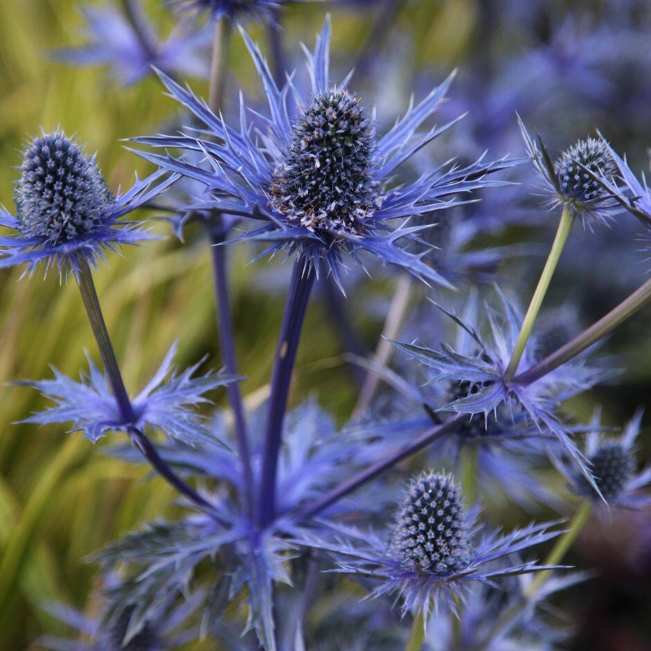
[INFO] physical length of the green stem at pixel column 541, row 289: 1.5 in
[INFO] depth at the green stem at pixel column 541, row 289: 8.9 in
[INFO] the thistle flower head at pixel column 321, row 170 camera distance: 8.7 in
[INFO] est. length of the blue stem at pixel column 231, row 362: 2.9 in
